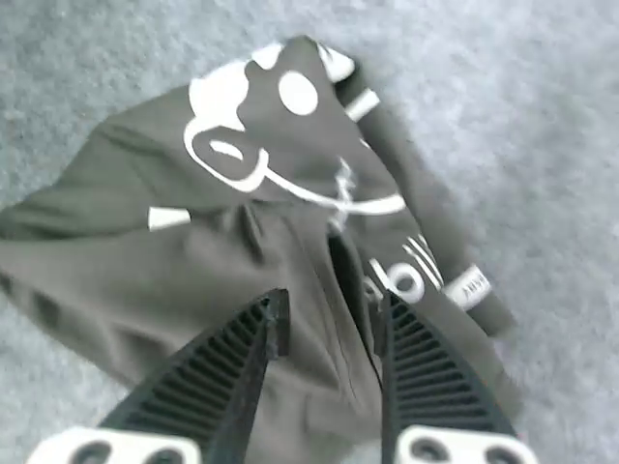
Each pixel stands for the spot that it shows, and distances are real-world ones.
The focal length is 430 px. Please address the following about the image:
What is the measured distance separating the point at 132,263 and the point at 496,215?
0.152 metres

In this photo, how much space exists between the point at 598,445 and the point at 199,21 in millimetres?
288

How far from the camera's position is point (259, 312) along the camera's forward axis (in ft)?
0.394

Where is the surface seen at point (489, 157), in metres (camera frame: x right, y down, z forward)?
(0.074, -0.033, 0.189)

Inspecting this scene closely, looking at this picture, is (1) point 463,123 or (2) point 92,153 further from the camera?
(1) point 463,123

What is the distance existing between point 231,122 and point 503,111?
113 mm

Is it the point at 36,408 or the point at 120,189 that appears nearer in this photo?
the point at 120,189

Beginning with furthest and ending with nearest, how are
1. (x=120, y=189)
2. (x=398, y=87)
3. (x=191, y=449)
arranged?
(x=398, y=87) → (x=120, y=189) → (x=191, y=449)

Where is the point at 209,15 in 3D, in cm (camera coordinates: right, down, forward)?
(-4.1, -8.1, 16.4)

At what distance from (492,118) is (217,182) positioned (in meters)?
0.117

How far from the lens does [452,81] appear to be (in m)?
0.179

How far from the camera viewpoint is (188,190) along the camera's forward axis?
156mm

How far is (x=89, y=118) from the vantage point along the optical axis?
0.557 feet

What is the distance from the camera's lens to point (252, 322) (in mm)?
115

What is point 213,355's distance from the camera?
98 millimetres

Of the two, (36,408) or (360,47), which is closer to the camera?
(360,47)

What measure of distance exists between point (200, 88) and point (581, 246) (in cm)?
18.1

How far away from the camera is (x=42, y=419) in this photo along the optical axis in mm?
204

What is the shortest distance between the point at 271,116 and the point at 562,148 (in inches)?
5.02

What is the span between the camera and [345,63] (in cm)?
17.1

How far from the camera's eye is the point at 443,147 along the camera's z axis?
7.31 inches

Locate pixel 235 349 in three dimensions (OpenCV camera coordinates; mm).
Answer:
(-20, 28, 104)

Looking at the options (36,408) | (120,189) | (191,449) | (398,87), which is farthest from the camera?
(36,408)
